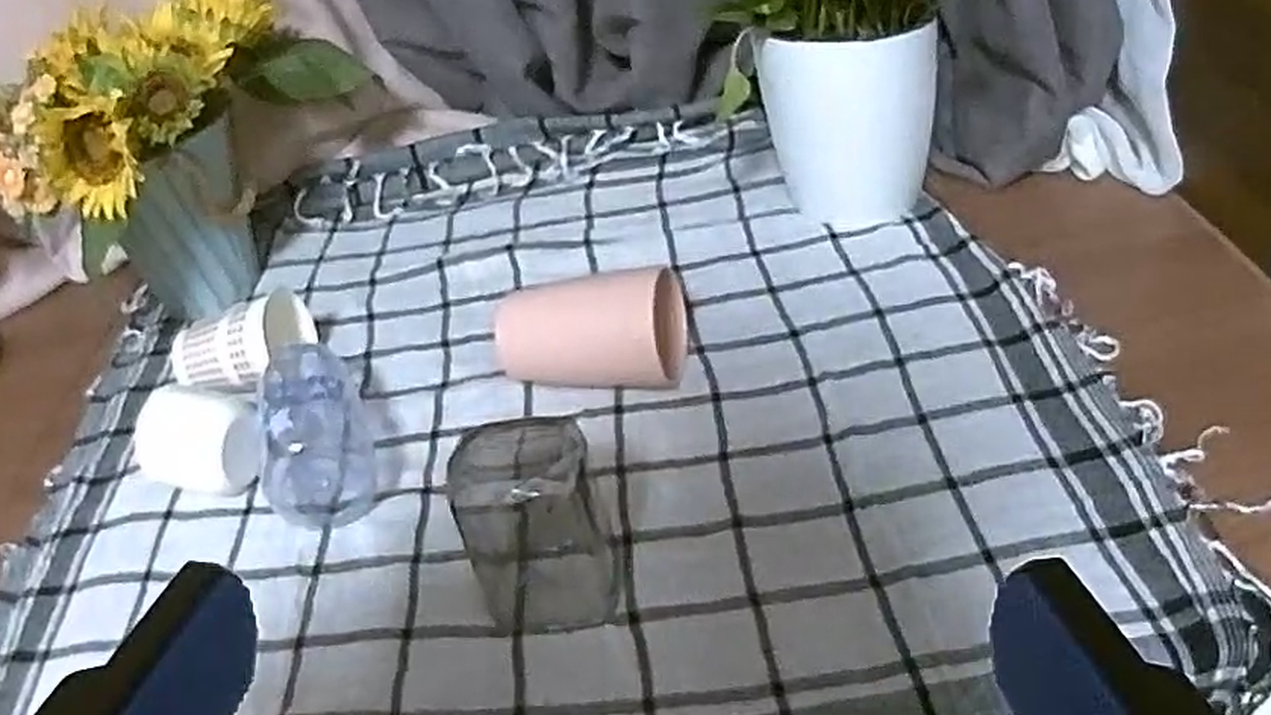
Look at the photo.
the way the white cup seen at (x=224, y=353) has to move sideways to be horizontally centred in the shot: right.
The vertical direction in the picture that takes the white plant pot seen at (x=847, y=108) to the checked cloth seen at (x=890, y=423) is down.
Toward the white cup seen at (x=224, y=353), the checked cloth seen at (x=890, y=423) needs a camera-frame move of 43.4 cm left, 3.4 cm up and 9.9 cm forward.
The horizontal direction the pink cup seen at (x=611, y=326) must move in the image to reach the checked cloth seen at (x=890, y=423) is right.
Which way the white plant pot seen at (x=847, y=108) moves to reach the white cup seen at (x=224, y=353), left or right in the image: left.
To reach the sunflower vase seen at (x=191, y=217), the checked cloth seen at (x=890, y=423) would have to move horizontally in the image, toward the left.
